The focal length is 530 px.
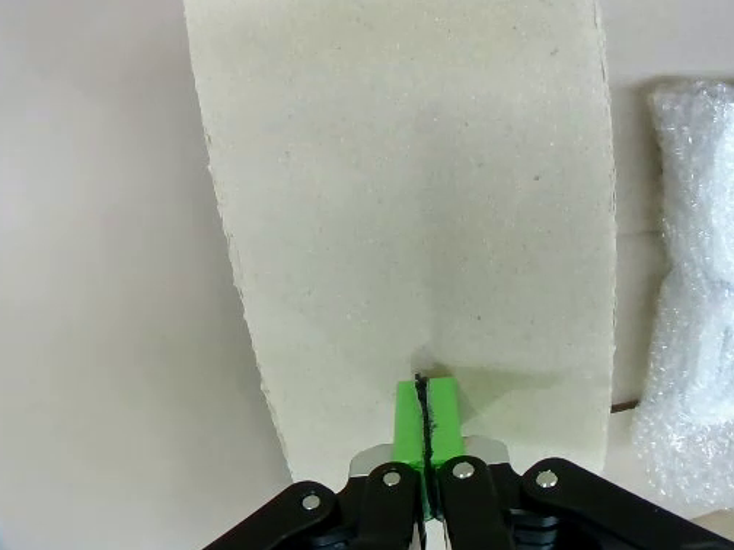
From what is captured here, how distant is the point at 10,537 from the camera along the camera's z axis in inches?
13.99

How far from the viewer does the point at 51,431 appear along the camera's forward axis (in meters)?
0.297

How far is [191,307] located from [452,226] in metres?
0.164

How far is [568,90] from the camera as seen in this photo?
0.116m

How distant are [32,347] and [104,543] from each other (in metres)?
0.172

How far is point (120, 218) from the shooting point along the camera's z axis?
241 millimetres

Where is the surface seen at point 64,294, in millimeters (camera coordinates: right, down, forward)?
(-167, 12, 259)

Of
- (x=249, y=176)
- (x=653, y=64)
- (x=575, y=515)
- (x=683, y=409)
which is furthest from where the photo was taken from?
(x=683, y=409)

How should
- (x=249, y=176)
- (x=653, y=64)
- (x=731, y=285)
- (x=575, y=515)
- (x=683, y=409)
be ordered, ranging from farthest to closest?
(x=683, y=409)
(x=731, y=285)
(x=653, y=64)
(x=249, y=176)
(x=575, y=515)

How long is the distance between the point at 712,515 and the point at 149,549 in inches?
15.74

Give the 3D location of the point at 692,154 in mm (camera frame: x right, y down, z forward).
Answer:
(152, -55, 210)

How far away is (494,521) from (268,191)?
0.104 m

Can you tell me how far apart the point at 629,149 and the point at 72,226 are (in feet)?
0.902

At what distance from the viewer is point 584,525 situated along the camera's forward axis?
8.8 centimetres

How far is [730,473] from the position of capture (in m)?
0.270

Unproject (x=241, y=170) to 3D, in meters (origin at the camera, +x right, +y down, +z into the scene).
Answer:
(-0.036, -0.030, 0.146)

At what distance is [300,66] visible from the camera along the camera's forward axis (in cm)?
13.1

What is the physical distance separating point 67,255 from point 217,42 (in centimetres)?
17.4

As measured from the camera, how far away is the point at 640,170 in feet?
0.705

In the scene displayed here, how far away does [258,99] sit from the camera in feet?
0.451

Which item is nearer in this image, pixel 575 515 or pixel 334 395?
pixel 575 515

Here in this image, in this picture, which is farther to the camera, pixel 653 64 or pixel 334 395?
pixel 653 64

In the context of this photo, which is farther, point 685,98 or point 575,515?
point 685,98
